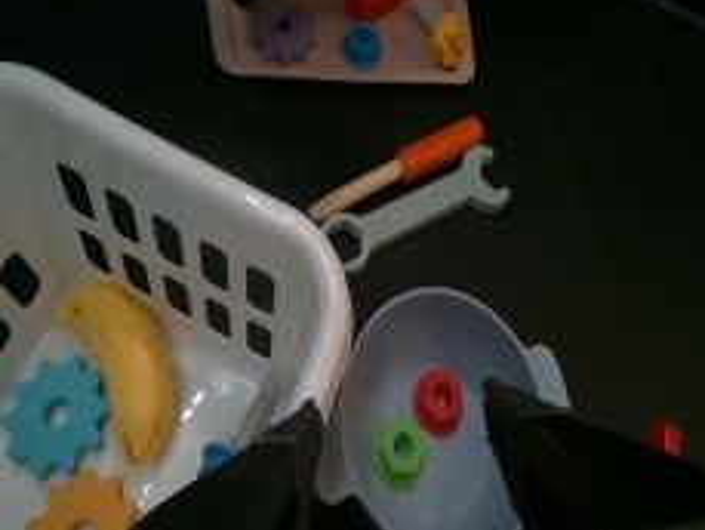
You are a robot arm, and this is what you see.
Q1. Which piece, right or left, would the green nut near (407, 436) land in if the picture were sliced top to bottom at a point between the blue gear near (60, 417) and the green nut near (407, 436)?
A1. Right

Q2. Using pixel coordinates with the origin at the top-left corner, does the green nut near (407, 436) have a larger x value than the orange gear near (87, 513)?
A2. Yes

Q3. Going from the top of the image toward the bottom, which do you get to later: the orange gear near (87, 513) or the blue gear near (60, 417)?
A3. The orange gear

